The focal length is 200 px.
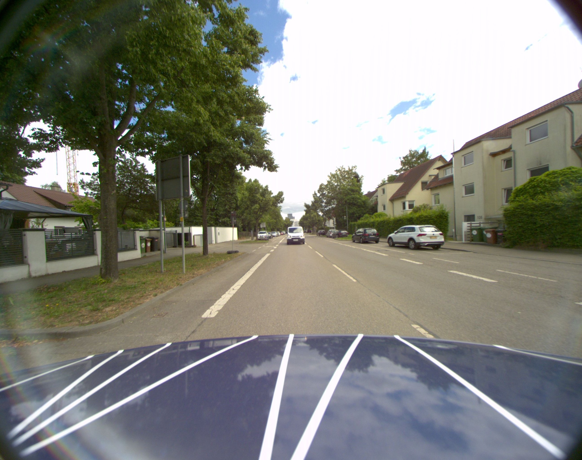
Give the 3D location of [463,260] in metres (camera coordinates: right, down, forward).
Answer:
(8.09, 1.32, 9.65)

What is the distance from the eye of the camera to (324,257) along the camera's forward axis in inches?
464

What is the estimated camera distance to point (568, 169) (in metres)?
10.3

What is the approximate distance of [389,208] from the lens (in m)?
33.1

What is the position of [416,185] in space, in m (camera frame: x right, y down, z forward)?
(18.05, -6.70, 29.56)

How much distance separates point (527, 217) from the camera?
1081 centimetres

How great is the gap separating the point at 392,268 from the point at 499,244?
9.38 meters

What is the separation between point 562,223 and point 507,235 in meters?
2.45

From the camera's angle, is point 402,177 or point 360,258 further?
point 402,177

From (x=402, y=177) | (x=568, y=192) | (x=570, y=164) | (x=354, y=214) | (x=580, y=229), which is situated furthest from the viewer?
(x=354, y=214)

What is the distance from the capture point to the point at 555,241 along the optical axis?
9.78 metres

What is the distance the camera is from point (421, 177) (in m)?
29.1

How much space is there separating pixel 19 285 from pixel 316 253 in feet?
42.8

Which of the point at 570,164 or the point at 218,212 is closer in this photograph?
the point at 570,164

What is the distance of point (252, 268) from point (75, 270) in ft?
24.5

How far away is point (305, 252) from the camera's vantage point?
48.6ft

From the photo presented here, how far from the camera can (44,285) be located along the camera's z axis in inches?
269

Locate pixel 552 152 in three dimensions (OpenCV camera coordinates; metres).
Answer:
(16.22, -4.94, 12.73)

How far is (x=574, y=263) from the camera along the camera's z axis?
7864 millimetres

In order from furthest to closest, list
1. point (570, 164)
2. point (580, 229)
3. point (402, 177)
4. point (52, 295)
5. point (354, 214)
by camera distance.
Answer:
point (354, 214) → point (402, 177) → point (570, 164) → point (580, 229) → point (52, 295)

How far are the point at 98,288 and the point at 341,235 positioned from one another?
29984 millimetres

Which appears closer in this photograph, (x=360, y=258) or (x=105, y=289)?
(x=105, y=289)

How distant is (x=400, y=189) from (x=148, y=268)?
34516 mm
